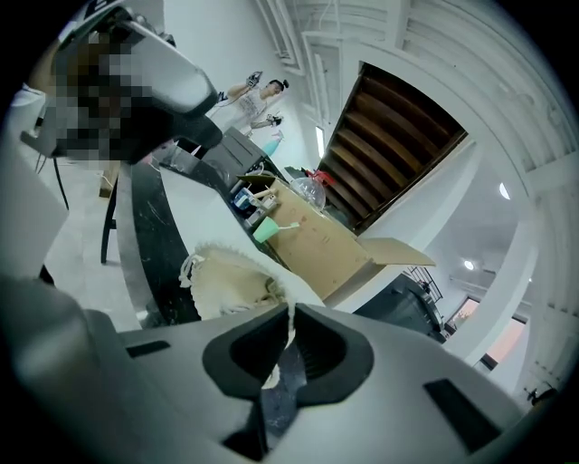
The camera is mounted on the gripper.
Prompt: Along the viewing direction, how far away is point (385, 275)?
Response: 65 cm

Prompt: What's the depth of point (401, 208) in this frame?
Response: 143 cm

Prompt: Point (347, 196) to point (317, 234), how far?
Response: 202 cm

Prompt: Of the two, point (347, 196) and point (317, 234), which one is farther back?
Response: point (347, 196)

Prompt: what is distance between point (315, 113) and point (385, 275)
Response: 303 cm

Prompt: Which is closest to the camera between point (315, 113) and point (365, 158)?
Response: point (365, 158)

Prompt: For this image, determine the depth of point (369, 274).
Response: 73 cm

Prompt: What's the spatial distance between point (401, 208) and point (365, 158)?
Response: 82 cm

